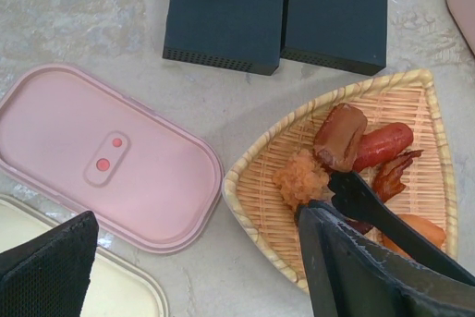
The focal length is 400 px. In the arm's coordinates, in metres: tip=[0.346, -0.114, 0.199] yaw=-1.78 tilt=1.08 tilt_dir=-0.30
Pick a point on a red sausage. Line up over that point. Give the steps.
Red sausage: pixel (382, 145)
Where the gripper would land: (175, 230)
Offset right in the picture: about 0.170 m
Offset up in the picture: about 0.071 m
Picture right, in the arm's axes = (cos(yaw), sin(yaw)) = (cos(-1.78), sin(-1.78)) = (-0.208, -0.978)
Picture up, in the arm's axes = (-sin(yaw), cos(yaw)) = (0.978, -0.208)
Move = offset right * picture right + offset up * picture up = 0.170 * (-0.208, -0.978) + 0.071 * (0.978, -0.208) = (0.034, -0.181) m
Goal = tip + move = (0.346, -0.114) + (0.034, -0.181) = (0.380, -0.295) m
Distance to move = sqrt(0.034^2 + (-0.181)^2) = 0.184 m
Lined up to begin with (within 0.02 m)? 0.184 >= 0.02, so no
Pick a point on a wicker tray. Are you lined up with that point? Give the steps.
Wicker tray: pixel (395, 97)
Where the gripper would land: (175, 230)
Offset right in the picture: about 0.191 m
Offset up in the picture: about 0.118 m
Picture right, in the arm's axes = (cos(yaw), sin(yaw)) = (cos(-1.78), sin(-1.78)) = (-0.208, -0.978)
Picture up, in the arm's axes = (-sin(yaw), cos(yaw)) = (0.978, -0.208)
Move = offset right * picture right + offset up * picture up = 0.191 * (-0.208, -0.978) + 0.118 * (0.978, -0.208) = (0.076, -0.211) m
Goal = tip + move = (0.346, -0.114) + (0.076, -0.211) = (0.422, -0.325) m
Distance to move = sqrt(0.076^2 + (-0.211)^2) = 0.224 m
Lined up (within 0.02 m)? 0.224 >= 0.02, so no
